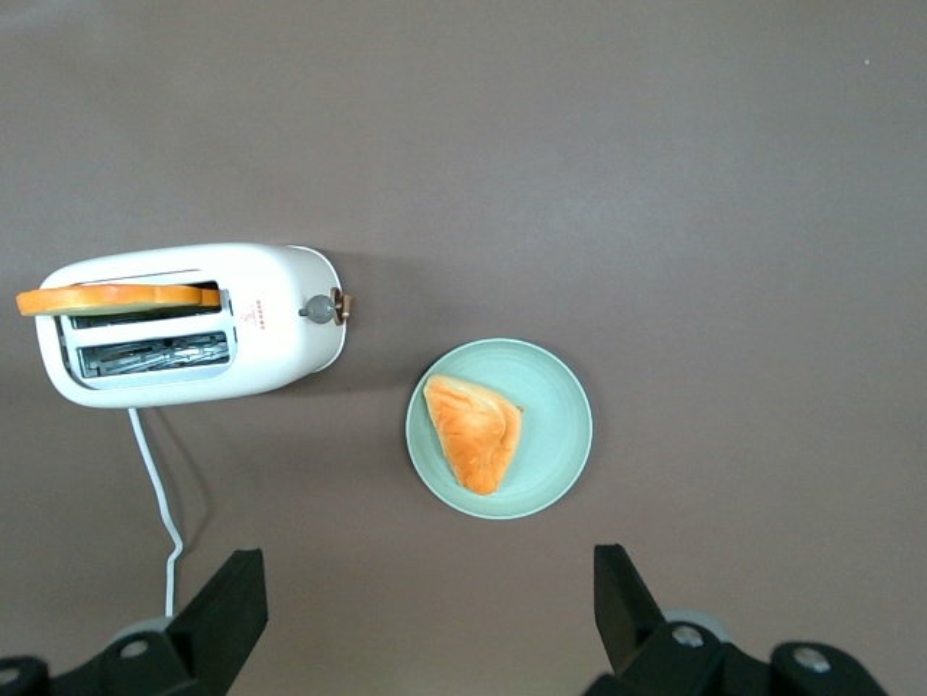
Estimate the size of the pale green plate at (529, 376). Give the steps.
Real span ≈ 20.0 cm
Edges: (406, 428), (591, 428)
Span in the image = 591 - 406 = 185 px
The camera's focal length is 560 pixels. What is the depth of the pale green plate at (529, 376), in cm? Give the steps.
Depth = focal length × real span / span in the image = 560 × 20.0 / 185 = 60.5 cm
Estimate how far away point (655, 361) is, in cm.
60.5
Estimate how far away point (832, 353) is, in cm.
59.8
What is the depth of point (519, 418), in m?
0.594
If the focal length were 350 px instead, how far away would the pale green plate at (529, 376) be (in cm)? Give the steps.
Depth = focal length × real span / span in the image = 350 × 20.0 / 185 = 37.8 cm
